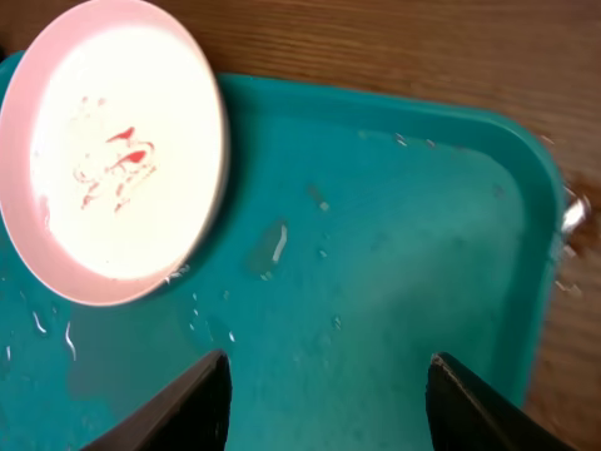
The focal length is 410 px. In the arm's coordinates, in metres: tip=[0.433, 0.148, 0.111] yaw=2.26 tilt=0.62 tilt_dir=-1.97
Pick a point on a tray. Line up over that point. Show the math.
Tray: pixel (406, 262)
Spot straight below the gripper: (400, 317)
Error right in the picture ≈ 0.004 m
Error up in the picture ≈ 0.027 m
Picture right, in the arm's axes = (cos(yaw), sin(yaw)) = (cos(2.26), sin(2.26)) = (-0.636, 0.772)
Picture up, in the arm's axes = (-sin(yaw), cos(yaw)) = (-0.772, -0.636)
Move = error right × picture right + error up × picture up = 0.004 × (-0.636, 0.772) + 0.027 × (-0.772, -0.636) = (-0.023, -0.014) m
Goal = tip + move = (0.433, 0.148) + (-0.023, -0.014) = (0.410, 0.134) m
Distance to move = √((-0.023)² + (-0.014)²) = 0.027 m
Lined up already (within 0.02 m)? 0.027 ≥ 0.02, so no
